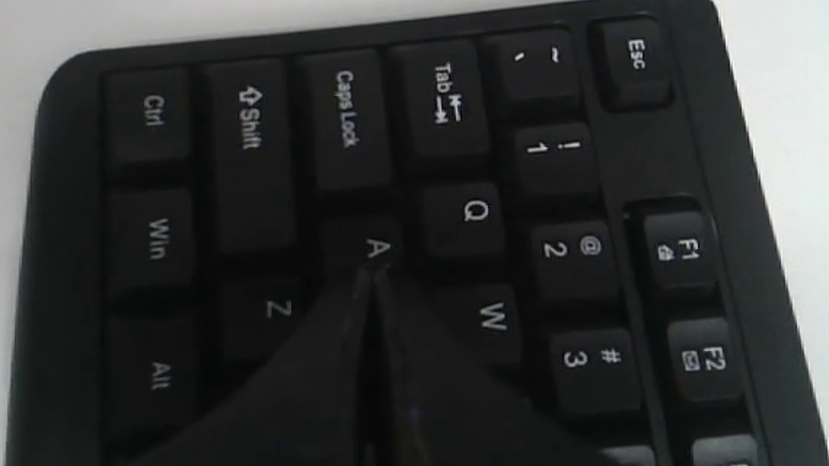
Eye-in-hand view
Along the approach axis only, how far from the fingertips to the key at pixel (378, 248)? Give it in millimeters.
16 millimeters
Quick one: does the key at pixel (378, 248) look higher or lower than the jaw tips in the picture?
higher
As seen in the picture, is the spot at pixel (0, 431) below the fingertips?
yes
